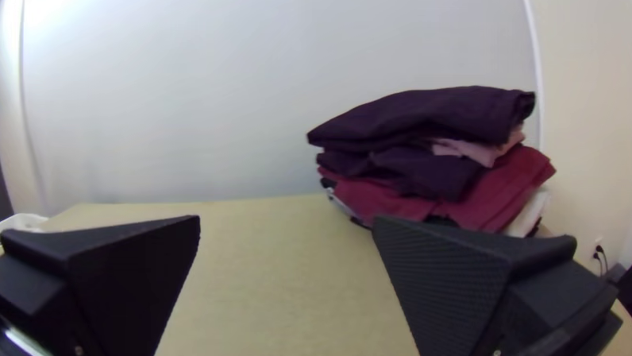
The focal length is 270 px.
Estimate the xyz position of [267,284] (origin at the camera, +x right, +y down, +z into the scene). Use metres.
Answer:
(-0.056, 0.129, 0.310)

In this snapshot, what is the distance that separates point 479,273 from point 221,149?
2.156 ft

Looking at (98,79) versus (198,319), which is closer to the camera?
(198,319)

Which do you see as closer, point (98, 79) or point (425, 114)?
point (425, 114)

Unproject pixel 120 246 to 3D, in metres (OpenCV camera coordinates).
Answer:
(-0.047, 0.018, 0.053)

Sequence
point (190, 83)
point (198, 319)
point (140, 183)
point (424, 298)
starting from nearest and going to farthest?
point (424, 298) < point (198, 319) < point (190, 83) < point (140, 183)

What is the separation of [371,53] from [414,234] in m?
0.561

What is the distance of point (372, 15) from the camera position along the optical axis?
0.521 m

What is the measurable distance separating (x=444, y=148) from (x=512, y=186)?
0.091 m

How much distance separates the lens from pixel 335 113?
0.598m

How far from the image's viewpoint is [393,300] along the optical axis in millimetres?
255

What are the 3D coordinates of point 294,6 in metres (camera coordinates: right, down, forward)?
(-0.040, -0.382, 0.524)

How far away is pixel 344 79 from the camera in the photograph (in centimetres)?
57.3

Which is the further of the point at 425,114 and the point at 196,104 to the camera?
the point at 196,104

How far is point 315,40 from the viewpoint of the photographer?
54.8 cm

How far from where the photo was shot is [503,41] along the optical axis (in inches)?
19.96

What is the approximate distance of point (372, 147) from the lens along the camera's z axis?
13.66 inches

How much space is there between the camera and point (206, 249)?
1.313ft

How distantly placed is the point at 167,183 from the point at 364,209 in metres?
0.584

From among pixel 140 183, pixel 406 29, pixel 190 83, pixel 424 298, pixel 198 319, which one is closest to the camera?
pixel 424 298

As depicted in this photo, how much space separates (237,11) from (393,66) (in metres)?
0.385

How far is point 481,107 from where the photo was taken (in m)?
0.225

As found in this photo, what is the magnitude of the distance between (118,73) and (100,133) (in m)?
0.214
